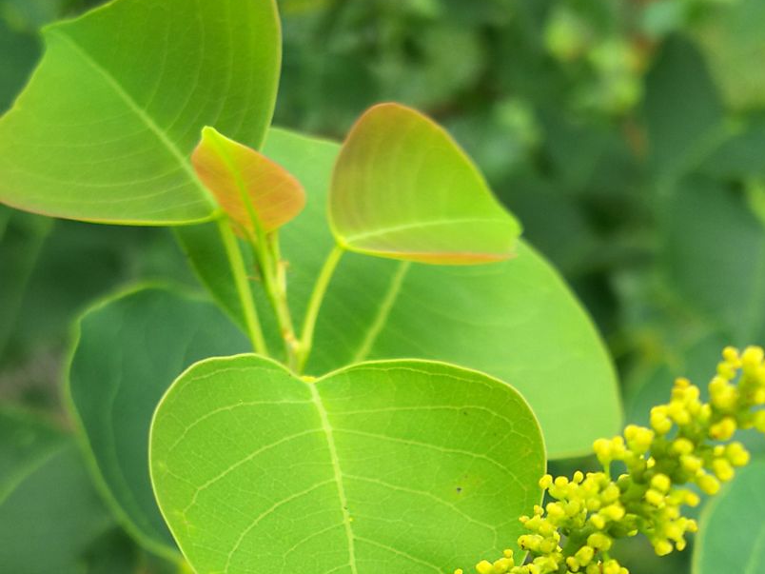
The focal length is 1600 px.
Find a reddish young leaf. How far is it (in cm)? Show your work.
Location: (415, 194)
Edge pixels: (342, 148), (510, 254)
Apparent span = sqrt((510 - 342)^2 + (254 - 148)^2) = 199 px
Physical span: about 2.7 cm
Distance from the camera = focal length * physical span / apparent span = 1600 * 2.7 / 199 = 21.7 cm
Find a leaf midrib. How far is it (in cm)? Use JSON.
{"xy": [352, 544], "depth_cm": 18.7}
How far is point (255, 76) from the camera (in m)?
0.213
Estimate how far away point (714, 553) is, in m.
0.255
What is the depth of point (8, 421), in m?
0.319
